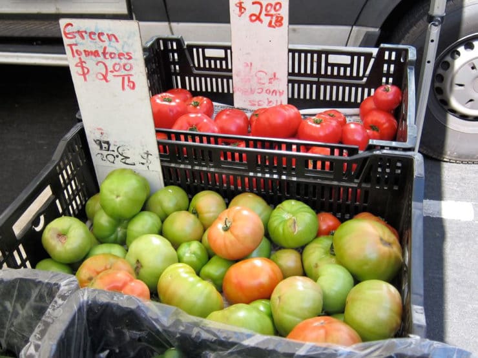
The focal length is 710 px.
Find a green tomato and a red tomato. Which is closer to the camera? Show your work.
Green tomato: pixel (367, 249), depth ~ 101.7 cm
Red tomato: pixel (325, 331), depth ~ 89.6 cm
Comparison: 89.6 < 101.7
Answer: red tomato
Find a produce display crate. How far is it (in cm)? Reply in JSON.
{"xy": [305, 77], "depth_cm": 143.1}
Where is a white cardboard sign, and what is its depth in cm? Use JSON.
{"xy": [114, 95], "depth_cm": 113.5}
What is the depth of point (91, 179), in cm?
124.8
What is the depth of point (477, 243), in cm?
156.1
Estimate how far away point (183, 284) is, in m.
1.01
